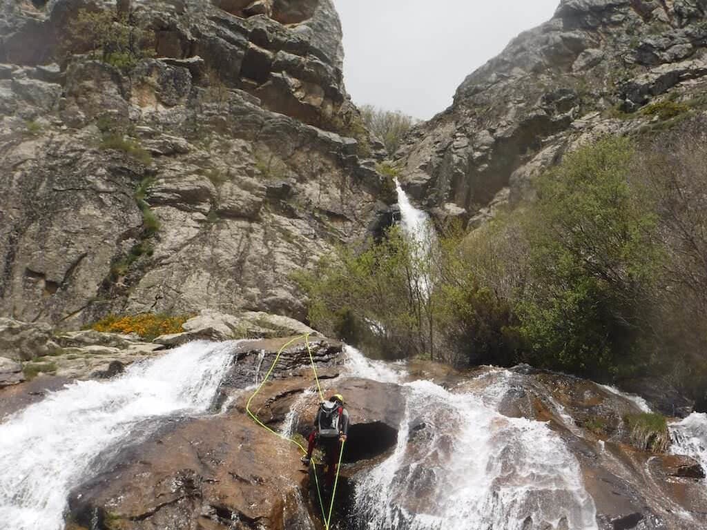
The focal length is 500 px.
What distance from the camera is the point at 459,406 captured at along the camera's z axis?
1263 cm

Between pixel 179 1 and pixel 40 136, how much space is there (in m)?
16.8

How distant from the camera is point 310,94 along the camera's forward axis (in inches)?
1549

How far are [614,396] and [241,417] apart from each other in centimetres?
1059

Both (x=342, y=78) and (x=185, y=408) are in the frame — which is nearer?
(x=185, y=408)

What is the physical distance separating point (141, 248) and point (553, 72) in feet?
124

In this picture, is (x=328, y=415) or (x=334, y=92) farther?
(x=334, y=92)

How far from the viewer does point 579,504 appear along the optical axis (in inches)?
342

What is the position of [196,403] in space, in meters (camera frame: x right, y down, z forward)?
(-4.38, 3.86, 14.02)

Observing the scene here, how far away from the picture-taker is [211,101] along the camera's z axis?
34969 millimetres

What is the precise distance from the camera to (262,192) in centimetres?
3147

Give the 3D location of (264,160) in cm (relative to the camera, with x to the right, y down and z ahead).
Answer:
(-618, -723, 3472)

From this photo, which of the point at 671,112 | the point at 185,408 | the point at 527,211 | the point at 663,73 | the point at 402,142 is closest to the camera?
the point at 185,408

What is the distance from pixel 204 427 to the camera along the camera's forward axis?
1109cm

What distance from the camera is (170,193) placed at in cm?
2848

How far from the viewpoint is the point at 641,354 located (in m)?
16.0

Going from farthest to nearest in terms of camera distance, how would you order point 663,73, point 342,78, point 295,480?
point 342,78 → point 663,73 → point 295,480

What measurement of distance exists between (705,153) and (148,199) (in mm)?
25546

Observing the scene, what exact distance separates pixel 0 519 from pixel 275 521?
4.84 metres

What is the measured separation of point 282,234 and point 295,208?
3.52 m

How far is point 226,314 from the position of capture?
2294 cm

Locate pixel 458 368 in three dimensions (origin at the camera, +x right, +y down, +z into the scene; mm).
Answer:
(4075, 4048, 19578)

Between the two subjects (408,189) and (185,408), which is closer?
(185,408)
